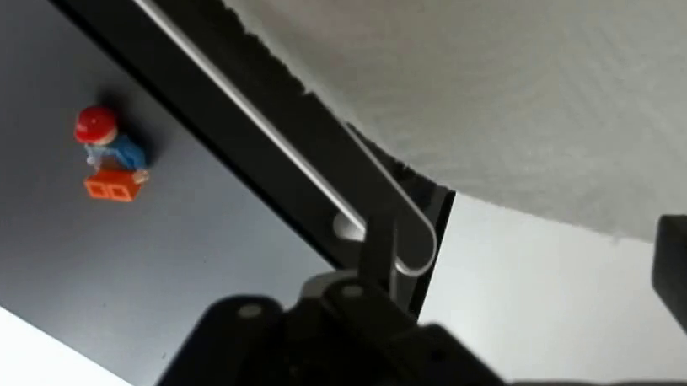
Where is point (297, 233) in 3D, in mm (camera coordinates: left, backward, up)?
(17, -238, -15)

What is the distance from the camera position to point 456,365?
0.297ft

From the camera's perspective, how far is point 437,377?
3.47 inches

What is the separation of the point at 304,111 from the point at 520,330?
0.485m

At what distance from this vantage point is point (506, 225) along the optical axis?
515 mm

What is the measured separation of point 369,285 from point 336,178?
96mm

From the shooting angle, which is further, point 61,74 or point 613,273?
point 613,273

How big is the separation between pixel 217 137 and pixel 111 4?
2.03 inches

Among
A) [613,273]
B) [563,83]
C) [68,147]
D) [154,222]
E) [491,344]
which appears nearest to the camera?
[563,83]

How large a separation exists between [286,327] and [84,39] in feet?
0.392

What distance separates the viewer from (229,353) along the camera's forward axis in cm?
10.3

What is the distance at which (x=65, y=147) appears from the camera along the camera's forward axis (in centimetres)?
22.7

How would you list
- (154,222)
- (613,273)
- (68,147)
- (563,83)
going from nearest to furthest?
(563,83) < (68,147) < (154,222) < (613,273)

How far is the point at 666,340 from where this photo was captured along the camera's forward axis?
574 mm

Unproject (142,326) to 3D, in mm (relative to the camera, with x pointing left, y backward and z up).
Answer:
(97, -318, -65)

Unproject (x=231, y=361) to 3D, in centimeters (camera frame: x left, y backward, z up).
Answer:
(1.7, -10.1, -2.7)

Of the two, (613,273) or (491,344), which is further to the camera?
(491,344)

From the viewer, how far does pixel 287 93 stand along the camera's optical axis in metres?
0.204

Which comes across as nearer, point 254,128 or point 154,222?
point 254,128

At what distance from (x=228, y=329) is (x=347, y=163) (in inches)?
4.51

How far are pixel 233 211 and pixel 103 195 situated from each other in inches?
1.71

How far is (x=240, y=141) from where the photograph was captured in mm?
215

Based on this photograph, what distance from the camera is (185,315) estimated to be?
302 millimetres
